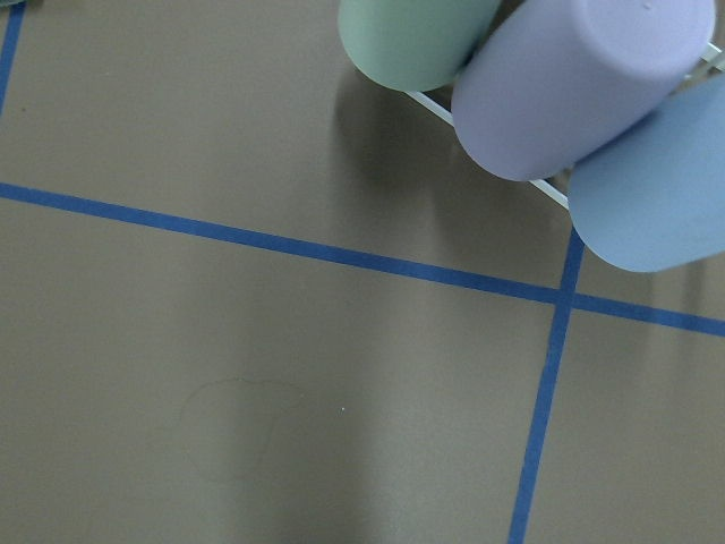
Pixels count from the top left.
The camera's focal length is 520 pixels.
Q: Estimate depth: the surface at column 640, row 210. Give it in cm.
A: 22.7 centimeters
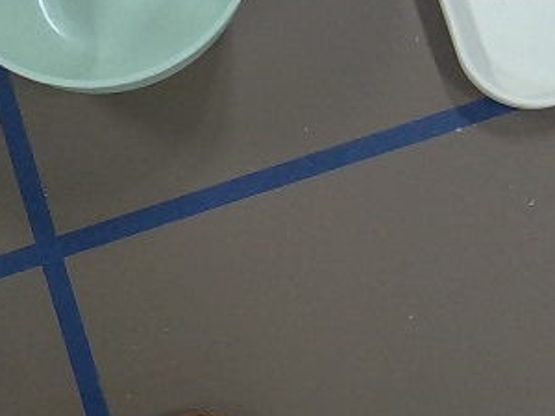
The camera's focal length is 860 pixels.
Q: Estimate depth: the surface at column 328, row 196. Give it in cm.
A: 38.3 centimeters
